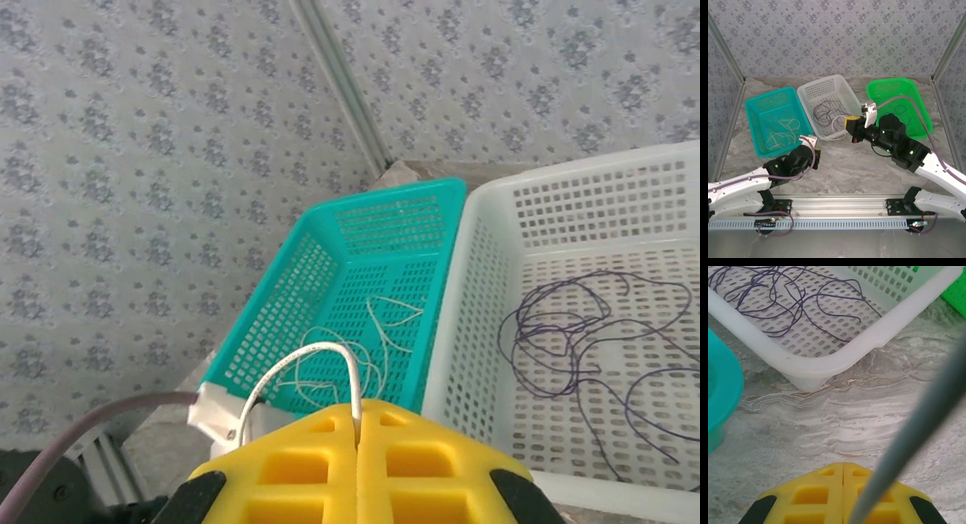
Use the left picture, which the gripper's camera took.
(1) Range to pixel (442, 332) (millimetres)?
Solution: Pixel (442, 332) appears at a camera distance of 380 millimetres.
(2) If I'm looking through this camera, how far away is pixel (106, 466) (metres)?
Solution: Pixel (106, 466) is at a depth of 0.613 metres.
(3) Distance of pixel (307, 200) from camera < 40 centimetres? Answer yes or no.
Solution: no
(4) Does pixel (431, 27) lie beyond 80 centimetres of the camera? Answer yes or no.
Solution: no
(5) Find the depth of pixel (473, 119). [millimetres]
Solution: The z-distance from the camera to pixel (473, 119) is 714 millimetres.
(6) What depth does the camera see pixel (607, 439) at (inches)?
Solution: The distance from the camera to pixel (607, 439) is 13.8 inches.
